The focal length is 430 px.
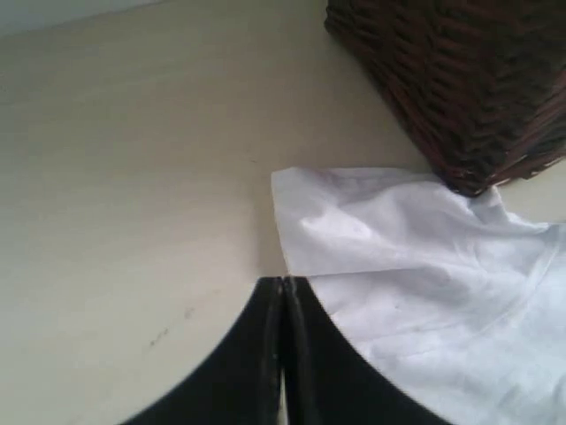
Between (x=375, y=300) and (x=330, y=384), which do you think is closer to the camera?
(x=330, y=384)

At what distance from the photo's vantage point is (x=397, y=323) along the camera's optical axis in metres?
0.287

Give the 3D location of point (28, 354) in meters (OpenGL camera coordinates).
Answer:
(-0.177, -0.113, -0.308)

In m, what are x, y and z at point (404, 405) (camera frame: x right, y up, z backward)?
(0.018, -0.031, -0.063)

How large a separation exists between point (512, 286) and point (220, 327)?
0.197 m

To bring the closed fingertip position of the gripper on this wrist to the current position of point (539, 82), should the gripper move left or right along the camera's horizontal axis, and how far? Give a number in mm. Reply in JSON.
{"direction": "right", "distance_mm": 124}

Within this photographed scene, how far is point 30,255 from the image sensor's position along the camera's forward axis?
34.6 cm

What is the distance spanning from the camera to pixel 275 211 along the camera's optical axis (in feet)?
1.109

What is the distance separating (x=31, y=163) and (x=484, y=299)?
1.255ft

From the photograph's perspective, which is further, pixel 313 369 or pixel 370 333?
pixel 370 333

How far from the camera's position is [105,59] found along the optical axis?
0.443 meters

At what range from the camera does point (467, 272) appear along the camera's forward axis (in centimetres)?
29.8

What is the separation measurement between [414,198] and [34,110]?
359mm

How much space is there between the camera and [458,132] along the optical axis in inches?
11.13

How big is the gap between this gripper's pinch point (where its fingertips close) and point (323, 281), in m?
0.192

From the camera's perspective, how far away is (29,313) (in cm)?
32.3

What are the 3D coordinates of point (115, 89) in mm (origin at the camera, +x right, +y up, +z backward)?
(-160, 99, -422)

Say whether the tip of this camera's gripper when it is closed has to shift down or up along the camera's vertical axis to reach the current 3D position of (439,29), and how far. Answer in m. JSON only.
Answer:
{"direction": "up", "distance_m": 0.123}

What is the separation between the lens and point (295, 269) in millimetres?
314

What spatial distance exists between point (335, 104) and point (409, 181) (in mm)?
97

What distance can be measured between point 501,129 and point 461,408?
165 millimetres

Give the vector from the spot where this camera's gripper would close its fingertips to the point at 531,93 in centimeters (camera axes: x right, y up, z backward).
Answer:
(12.5, 8.2, -10.3)

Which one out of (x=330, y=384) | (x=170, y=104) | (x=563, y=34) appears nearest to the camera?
(x=330, y=384)

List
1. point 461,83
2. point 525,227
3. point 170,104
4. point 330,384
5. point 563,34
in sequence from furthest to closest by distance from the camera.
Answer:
1. point 170,104
2. point 525,227
3. point 461,83
4. point 563,34
5. point 330,384

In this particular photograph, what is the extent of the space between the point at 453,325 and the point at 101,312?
243mm

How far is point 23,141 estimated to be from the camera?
0.405 m

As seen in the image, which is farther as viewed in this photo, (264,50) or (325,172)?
(264,50)
